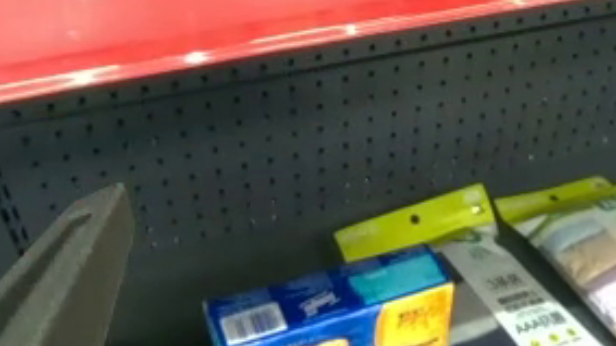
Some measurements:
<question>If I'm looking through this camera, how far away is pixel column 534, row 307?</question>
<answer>roughly 58.2 centimetres</answer>
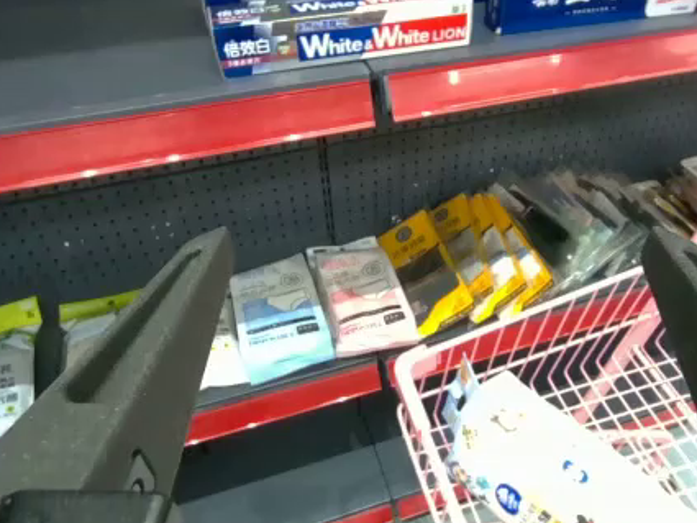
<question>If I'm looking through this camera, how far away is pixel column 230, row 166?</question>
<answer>roughly 78.6 centimetres</answer>
